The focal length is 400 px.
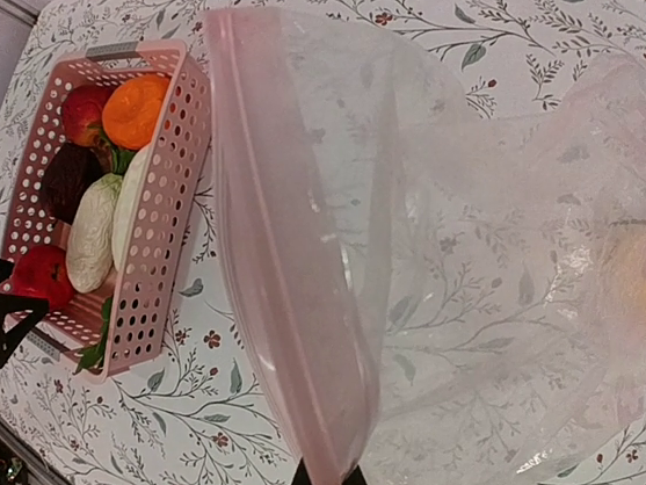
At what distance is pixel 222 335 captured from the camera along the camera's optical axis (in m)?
0.336

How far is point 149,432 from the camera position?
0.350 m

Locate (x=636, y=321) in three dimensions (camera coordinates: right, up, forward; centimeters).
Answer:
(23.4, -5.7, 22.7)

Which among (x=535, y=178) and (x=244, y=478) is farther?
(x=244, y=478)

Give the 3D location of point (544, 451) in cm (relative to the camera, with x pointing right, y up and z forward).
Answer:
(17.6, -16.5, 24.9)

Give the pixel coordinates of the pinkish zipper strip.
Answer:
[281,268]

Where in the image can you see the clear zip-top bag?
(472, 268)

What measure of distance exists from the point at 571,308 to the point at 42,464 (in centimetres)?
66.0

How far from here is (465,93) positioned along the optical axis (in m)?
0.299

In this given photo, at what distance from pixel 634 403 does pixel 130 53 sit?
524 mm

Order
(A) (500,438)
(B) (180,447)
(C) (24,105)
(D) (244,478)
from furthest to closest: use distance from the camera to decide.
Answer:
1. (C) (24,105)
2. (B) (180,447)
3. (D) (244,478)
4. (A) (500,438)

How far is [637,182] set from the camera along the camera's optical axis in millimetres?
233

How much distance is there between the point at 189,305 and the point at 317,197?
154mm

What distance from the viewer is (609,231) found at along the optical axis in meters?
0.244

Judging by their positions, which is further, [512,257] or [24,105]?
[24,105]

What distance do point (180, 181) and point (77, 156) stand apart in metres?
0.136

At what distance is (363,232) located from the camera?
0.305 m

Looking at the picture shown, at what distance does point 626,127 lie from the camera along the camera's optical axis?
245 millimetres

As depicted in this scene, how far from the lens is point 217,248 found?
1.121ft
